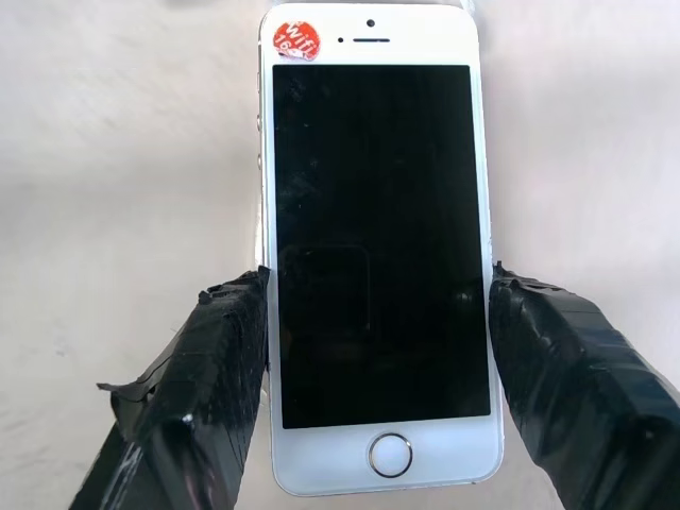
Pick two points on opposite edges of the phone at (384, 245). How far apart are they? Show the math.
Real size ~ 5.4 cm
Opposite edges: (262, 251), (490, 241)
Apparent size = sqrt((490 - 262)**2 + (251 - 241)**2) = 228 px
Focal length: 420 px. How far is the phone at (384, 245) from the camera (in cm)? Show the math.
Depth = focal length * real size / apparent size = 420 * 5.4 / 228 = 9.9 cm
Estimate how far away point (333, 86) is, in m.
0.102
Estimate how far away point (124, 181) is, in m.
0.109
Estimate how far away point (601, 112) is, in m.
0.120
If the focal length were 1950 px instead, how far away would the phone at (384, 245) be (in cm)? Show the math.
Depth = focal length * real size / apparent size = 1950 * 5.4 / 228 = 46.2 cm
